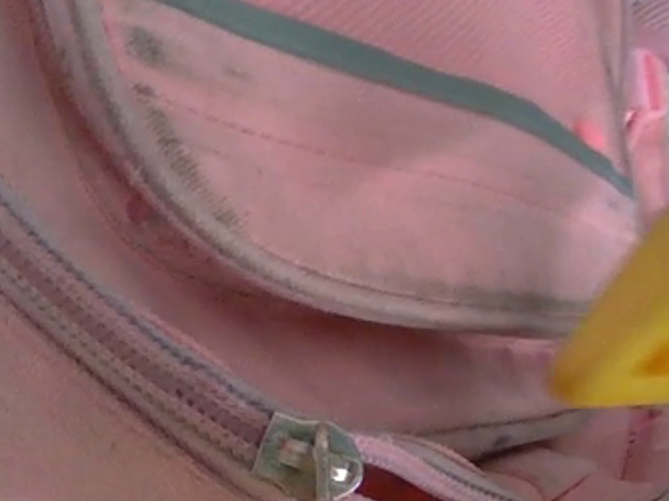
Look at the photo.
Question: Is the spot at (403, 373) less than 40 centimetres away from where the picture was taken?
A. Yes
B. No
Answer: A

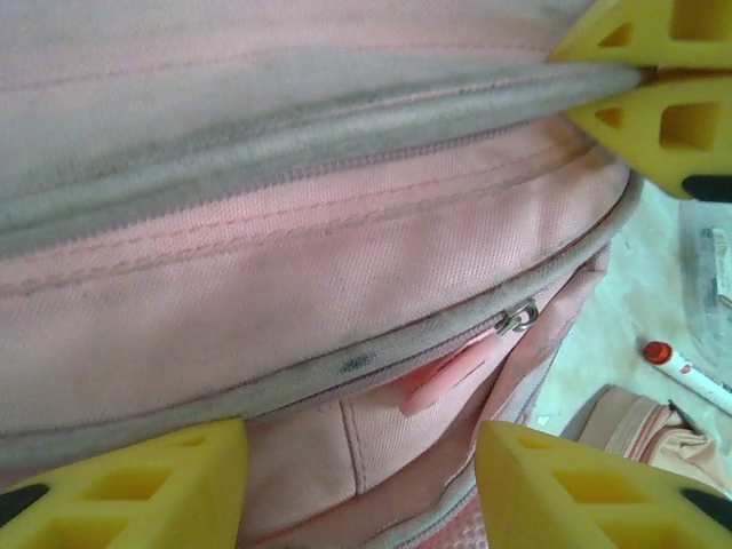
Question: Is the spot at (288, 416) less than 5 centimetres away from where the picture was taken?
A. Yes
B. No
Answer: B

